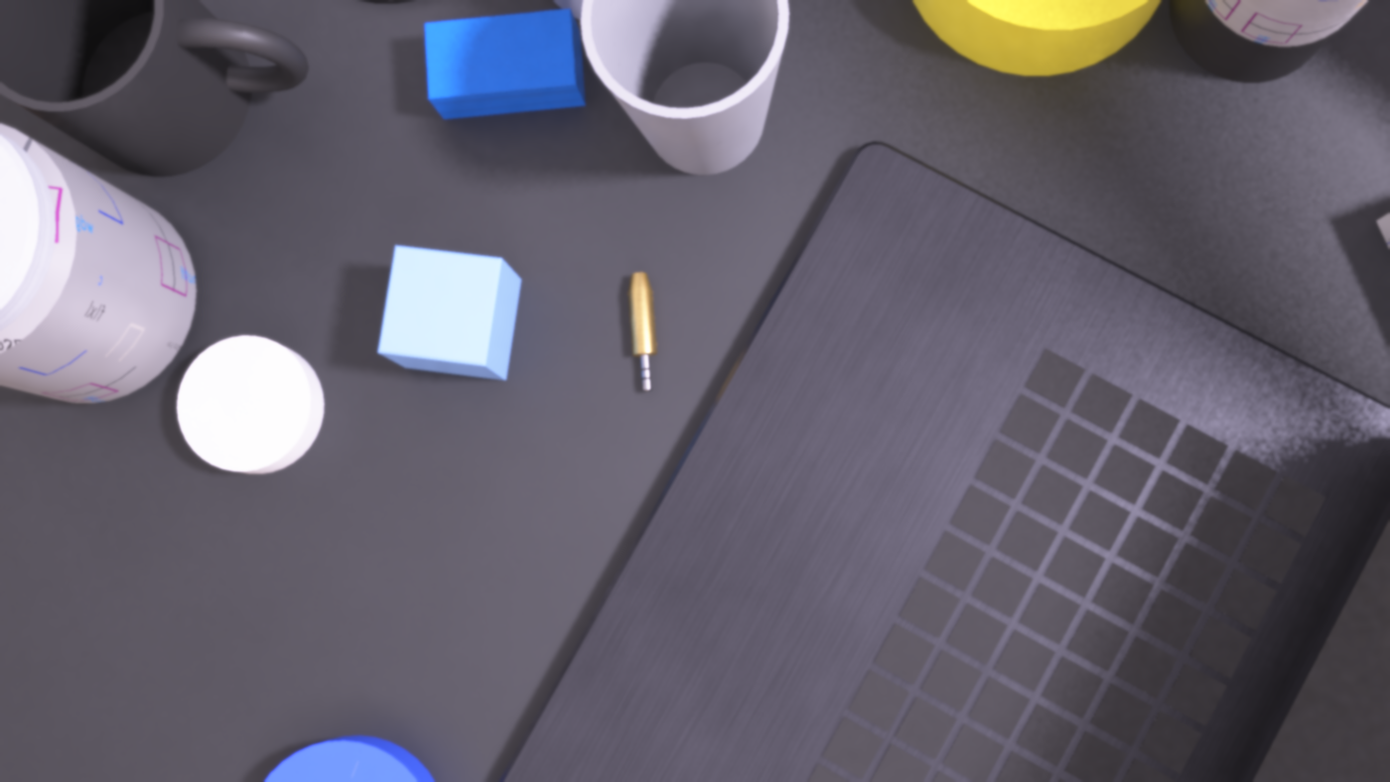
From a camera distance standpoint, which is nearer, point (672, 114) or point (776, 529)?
point (672, 114)

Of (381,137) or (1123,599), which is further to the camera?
(381,137)

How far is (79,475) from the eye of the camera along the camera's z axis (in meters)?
0.579

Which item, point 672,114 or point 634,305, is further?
point 634,305

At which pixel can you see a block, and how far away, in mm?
[450, 313], 536 mm

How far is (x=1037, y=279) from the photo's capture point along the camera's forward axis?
55.1 cm

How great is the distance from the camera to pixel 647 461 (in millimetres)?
564

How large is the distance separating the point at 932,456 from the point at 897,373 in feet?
0.108

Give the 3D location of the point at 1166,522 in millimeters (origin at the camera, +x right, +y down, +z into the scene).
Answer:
(169, 47, 537)

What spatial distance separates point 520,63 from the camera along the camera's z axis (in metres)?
0.561

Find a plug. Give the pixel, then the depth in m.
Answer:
(642, 325), 0.562 m

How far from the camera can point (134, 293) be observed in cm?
52.8

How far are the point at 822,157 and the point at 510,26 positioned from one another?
0.420ft

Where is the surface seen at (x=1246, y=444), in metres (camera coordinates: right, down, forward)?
(0.198, 0.019, 0.538)

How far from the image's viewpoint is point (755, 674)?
54.0cm

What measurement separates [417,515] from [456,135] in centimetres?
14.9

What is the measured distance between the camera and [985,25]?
1.768 feet

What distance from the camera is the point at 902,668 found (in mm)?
536

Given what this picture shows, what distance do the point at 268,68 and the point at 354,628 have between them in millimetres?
214
